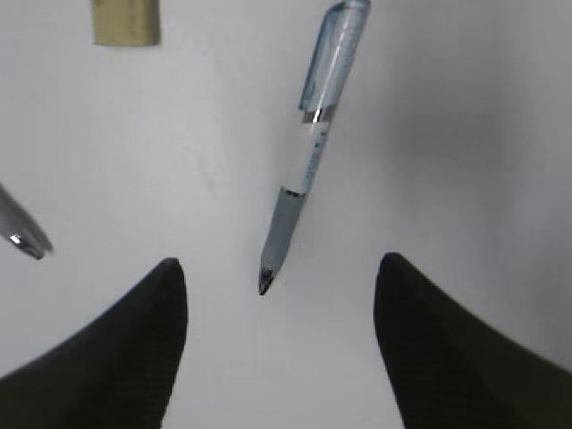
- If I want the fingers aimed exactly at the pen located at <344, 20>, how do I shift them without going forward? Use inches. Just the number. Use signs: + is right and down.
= [+1.0, -2.6]
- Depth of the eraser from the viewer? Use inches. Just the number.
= 6.7
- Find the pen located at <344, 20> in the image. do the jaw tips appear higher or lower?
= lower
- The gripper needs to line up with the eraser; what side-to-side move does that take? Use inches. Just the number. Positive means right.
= -2.3
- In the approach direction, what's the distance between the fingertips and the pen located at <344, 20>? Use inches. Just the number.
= 3.4
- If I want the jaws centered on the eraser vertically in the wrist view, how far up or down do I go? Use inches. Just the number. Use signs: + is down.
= -2.5
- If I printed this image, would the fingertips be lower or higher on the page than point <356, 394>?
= higher
